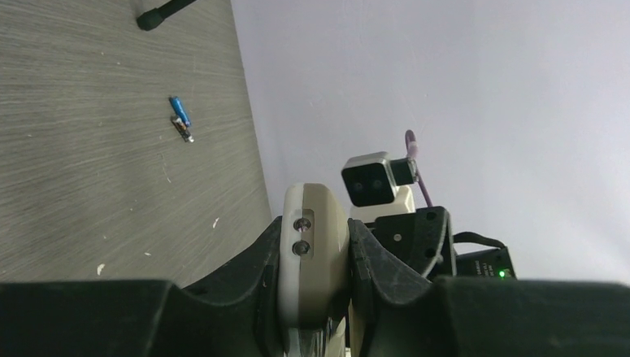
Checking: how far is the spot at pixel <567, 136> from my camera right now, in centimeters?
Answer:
Around 75cm
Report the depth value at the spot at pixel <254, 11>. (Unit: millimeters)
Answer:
Around 757mm
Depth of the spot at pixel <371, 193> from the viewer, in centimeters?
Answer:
Around 31cm
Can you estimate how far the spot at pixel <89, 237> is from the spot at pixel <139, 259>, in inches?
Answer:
Around 3in
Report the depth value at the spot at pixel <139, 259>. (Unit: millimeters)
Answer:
Around 354mm
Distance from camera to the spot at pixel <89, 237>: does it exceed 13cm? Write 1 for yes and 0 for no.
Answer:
1
